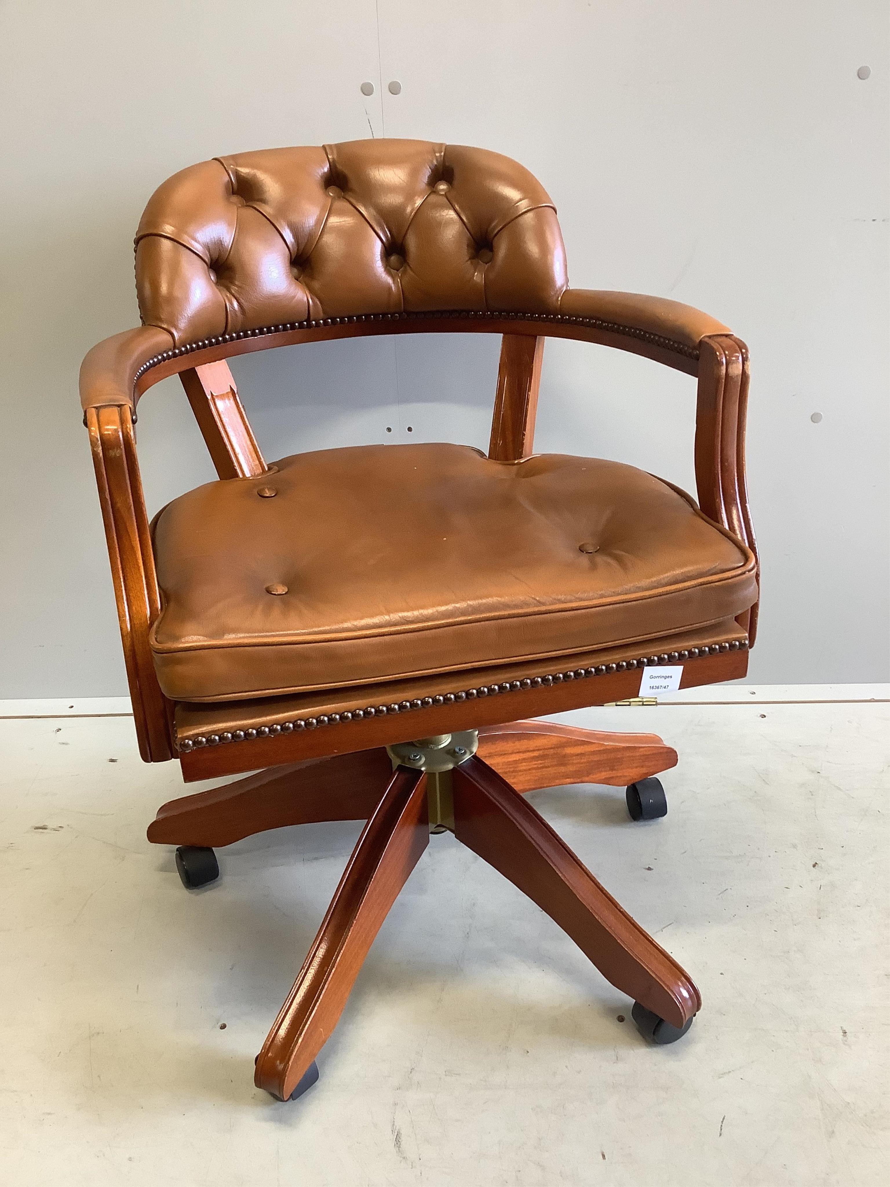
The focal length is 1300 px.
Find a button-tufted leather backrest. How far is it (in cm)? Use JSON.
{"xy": [347, 236], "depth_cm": 131.8}
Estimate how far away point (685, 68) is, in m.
1.419
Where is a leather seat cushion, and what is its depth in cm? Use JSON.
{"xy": [426, 567], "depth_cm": 103.5}
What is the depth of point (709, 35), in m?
1.409
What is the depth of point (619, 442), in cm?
160.2
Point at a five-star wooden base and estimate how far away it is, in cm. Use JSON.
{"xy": [405, 845], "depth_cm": 120.4}
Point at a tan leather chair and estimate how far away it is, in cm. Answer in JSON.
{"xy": [408, 553], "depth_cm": 106.0}
